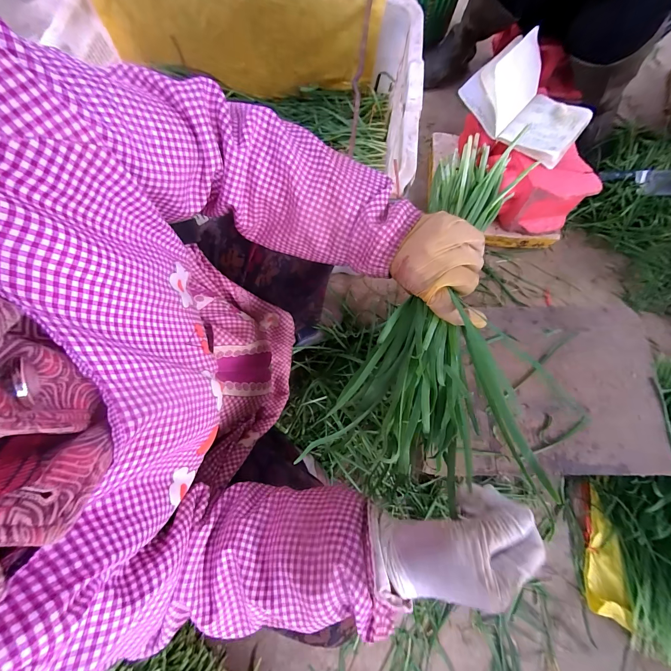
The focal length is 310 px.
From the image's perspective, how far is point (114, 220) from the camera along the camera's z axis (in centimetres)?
22.9

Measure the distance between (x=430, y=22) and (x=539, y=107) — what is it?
60.6cm

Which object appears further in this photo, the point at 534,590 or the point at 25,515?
the point at 534,590

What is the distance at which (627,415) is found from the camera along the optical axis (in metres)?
0.521

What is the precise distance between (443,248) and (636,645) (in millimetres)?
897

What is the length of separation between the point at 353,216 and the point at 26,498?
314mm

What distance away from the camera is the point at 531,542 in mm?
218

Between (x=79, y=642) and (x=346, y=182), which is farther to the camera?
(x=346, y=182)

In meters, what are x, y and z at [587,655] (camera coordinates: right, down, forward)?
(0.499, 0.634, 0.606)

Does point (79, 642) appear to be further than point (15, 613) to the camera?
Yes

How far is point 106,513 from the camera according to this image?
0.715 ft

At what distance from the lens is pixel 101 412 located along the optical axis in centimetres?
19.2

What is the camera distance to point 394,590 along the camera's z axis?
0.230 m

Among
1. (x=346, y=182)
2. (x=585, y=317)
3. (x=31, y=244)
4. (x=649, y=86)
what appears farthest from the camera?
(x=649, y=86)

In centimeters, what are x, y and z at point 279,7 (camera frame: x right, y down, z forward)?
(-11.1, -65.2, 61.0)

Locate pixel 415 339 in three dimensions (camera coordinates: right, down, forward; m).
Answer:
(0.076, 0.003, 0.289)

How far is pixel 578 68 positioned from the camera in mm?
938

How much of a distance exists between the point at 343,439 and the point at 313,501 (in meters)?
0.406

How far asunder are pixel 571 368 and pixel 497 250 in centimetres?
39.9

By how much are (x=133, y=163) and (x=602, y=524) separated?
0.988 metres

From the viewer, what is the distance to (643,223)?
0.828 meters

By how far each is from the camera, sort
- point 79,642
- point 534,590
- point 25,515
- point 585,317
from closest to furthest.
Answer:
point 25,515 < point 79,642 < point 585,317 < point 534,590

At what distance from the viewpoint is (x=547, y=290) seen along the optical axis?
31.73 inches
